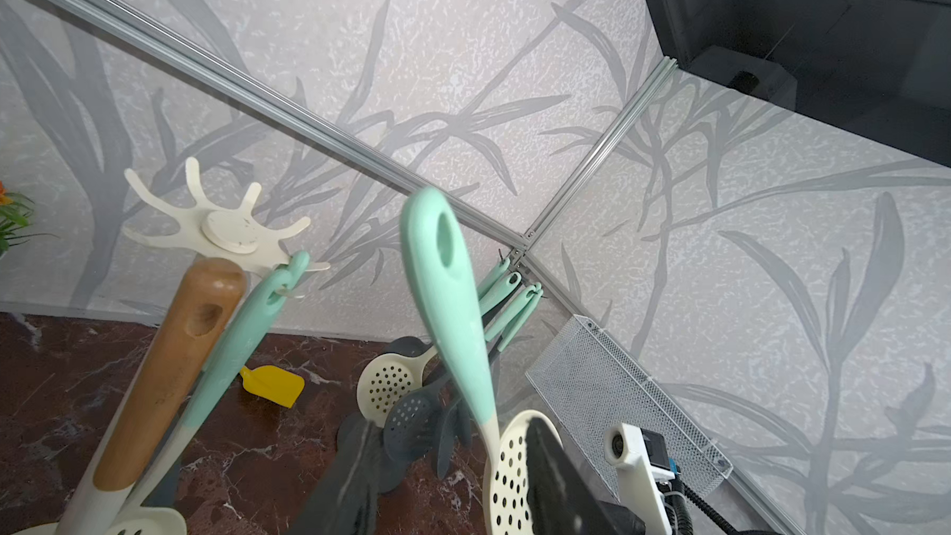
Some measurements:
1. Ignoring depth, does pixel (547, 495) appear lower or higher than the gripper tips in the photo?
Pixel (547, 495) is lower in the photo.
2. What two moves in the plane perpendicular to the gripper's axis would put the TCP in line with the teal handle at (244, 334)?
You'd move 10.6 centimeters to the left and 3.5 centimeters down.
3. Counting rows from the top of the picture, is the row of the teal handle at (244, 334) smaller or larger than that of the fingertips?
The row number is smaller for the teal handle at (244, 334).
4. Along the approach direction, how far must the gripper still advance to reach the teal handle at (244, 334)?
About 7.7 centimeters along the axis.
